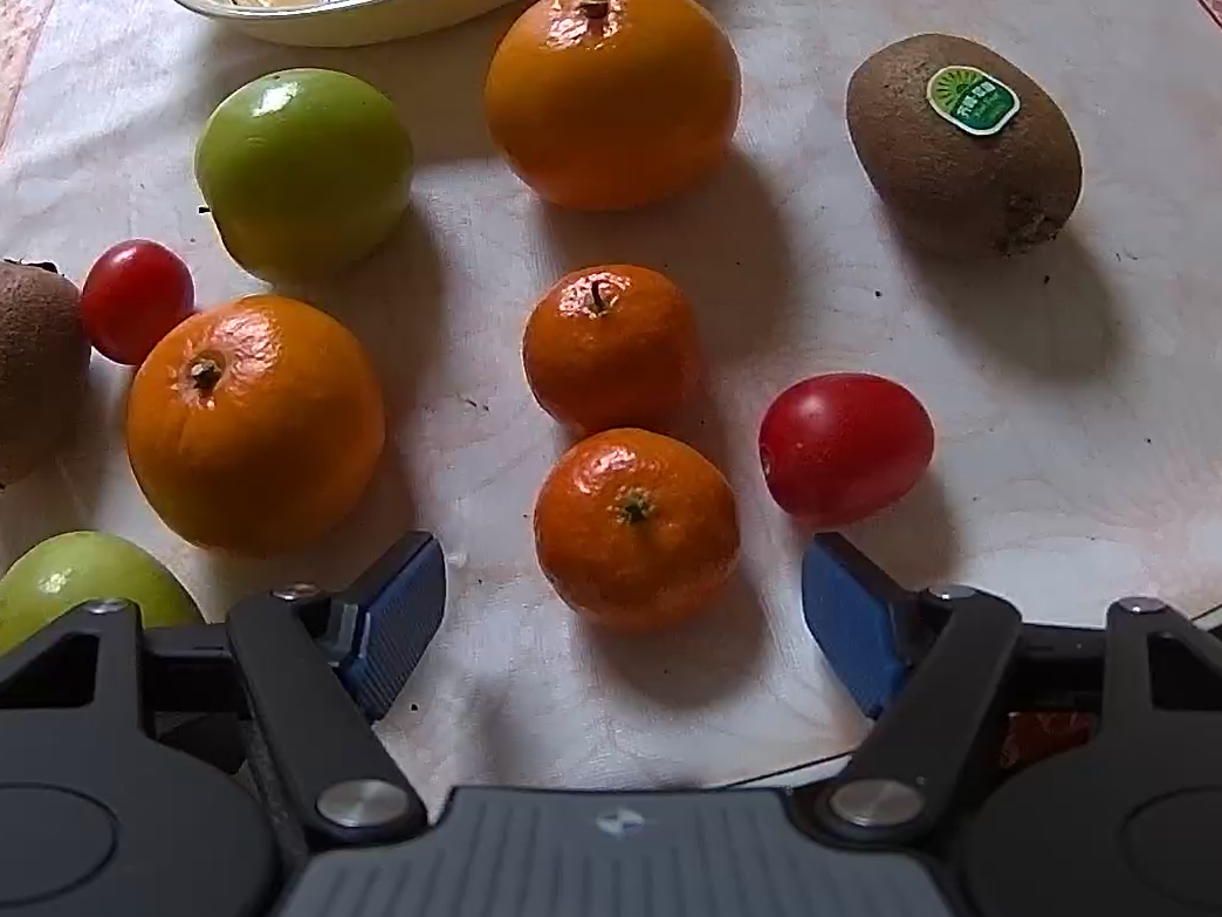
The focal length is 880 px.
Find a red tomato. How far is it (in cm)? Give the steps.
Pixel: (848, 444)
Endpoints: (765, 476), (924, 412)
Size in pixels = sqrt((924 - 765)**2 + (476 - 412)**2) = 171 px
True size ~ 3.5 cm
Depth = focal length * true size / size in pixels = 880 * 3.5 / 171 = 18.0 cm
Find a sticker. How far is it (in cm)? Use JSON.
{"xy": [965, 95], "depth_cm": 18.2}
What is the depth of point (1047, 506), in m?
0.173
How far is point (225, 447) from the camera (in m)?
0.158
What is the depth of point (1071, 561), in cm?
16.5
